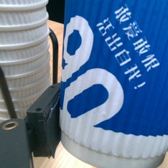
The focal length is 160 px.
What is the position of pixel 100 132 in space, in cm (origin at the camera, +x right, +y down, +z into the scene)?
(0.7, 2.0, 6.3)

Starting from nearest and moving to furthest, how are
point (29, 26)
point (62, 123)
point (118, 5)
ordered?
point (118, 5) < point (62, 123) < point (29, 26)

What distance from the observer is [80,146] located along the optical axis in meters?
0.070

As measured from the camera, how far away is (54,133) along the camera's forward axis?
0.079 metres

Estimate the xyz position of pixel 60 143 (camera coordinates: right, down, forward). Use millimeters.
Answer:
(-30, 79, 210)

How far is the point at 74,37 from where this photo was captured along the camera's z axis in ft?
0.195

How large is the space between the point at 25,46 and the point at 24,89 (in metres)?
0.045

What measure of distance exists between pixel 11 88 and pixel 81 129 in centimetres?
11.1

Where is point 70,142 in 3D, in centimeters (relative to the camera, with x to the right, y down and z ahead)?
(-0.6, 2.7, 7.3)

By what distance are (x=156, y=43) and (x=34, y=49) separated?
0.121 metres

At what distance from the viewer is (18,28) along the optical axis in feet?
0.414

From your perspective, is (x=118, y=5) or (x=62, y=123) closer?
(x=118, y=5)

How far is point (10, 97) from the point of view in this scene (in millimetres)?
154

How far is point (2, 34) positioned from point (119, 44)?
4.16 inches

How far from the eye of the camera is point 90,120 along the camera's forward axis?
0.210ft

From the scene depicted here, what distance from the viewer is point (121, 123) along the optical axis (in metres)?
0.060

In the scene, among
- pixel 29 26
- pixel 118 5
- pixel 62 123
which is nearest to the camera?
pixel 118 5

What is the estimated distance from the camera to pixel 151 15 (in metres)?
0.047

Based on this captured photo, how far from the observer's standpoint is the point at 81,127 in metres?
0.067

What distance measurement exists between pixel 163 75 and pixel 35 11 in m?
0.117

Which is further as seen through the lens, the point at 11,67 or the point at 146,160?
the point at 11,67

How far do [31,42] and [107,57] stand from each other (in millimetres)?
104

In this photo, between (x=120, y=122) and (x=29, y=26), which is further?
(x=29, y=26)
